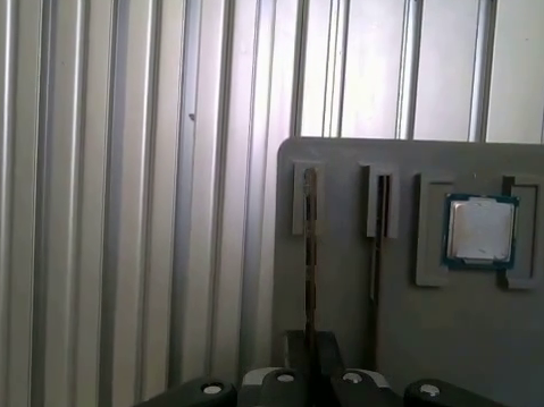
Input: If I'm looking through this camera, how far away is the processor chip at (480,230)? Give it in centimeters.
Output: around 22.5 centimeters
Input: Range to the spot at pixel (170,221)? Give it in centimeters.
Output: around 24.8 centimeters
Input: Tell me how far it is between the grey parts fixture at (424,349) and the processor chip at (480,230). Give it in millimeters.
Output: around 71 millimeters
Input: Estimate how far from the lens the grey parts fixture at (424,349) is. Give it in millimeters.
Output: around 240 millimeters
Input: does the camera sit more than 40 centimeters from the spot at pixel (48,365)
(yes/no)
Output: no
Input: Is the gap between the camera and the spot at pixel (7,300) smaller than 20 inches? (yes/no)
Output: yes
